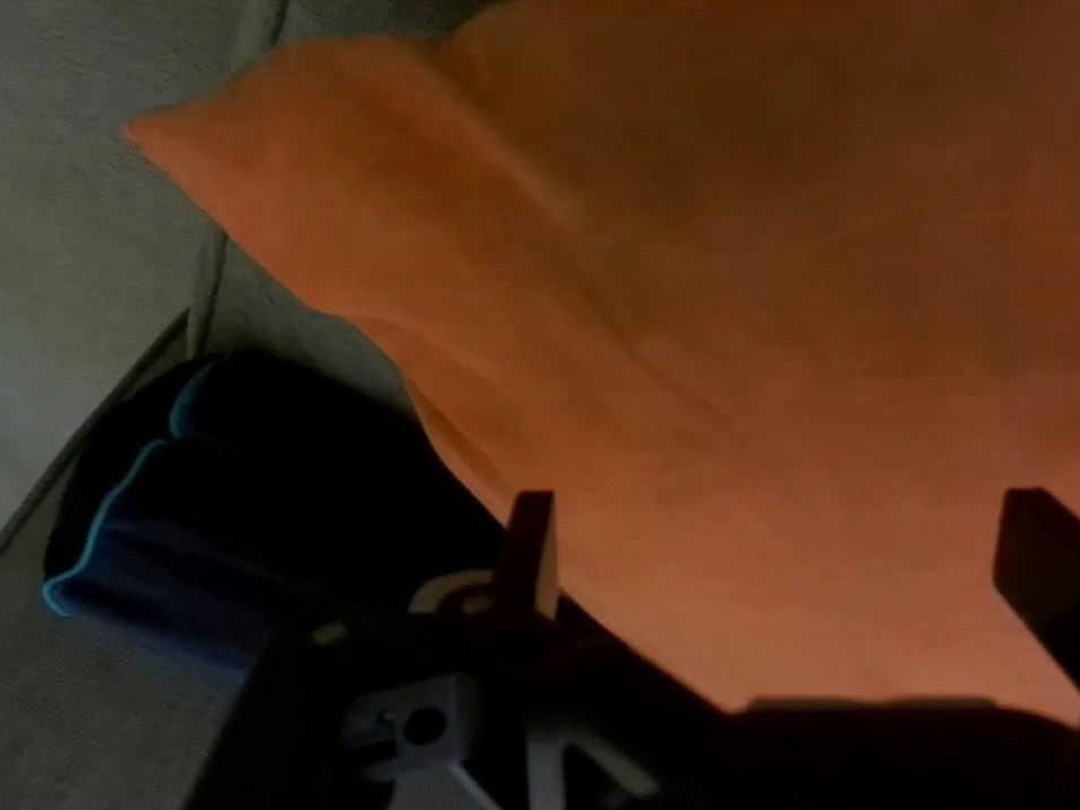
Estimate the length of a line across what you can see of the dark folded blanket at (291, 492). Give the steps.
Actual span ≈ 17.0 cm
Endpoints: (221, 677), (335, 378)
Span in the image = √((335 - 221)² + (677 - 378)²) = 320 px
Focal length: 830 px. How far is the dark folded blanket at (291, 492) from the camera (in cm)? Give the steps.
Distance = focal length × actual span / span in the image = 830 × 17.0 / 320 = 44.1 cm
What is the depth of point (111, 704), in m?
0.512
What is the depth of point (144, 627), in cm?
44.1
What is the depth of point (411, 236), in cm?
19.0
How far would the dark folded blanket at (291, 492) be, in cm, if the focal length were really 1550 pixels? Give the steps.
Distance = focal length × actual span / span in the image = 1550 × 17.0 / 320 = 82.3 cm
